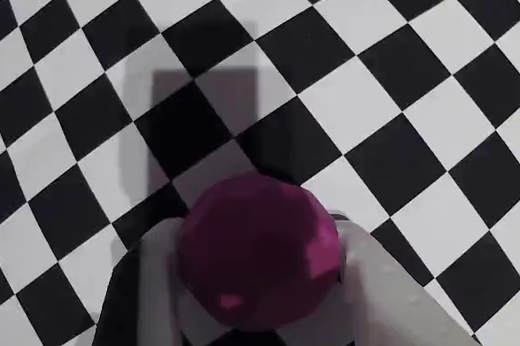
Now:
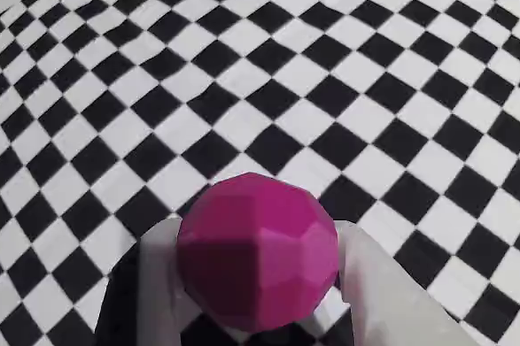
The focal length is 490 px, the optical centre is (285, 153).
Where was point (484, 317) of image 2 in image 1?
out of view
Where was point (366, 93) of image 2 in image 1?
out of view
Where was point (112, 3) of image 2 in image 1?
out of view
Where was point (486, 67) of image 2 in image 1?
out of view
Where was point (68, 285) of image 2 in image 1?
[159, 145]
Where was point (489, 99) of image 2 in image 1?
out of view
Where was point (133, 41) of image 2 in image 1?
out of view
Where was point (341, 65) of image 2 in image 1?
out of view
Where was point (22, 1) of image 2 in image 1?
out of view
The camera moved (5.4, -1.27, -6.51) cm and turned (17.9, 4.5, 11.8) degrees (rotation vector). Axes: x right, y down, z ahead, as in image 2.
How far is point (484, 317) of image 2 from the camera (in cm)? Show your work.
Match in image 1: out of view, so can't triangulate
Estimated depth ≈ 17.0 cm
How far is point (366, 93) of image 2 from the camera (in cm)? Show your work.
Match in image 1: out of view, so can't triangulate
Estimated depth ≈ 23.2 cm
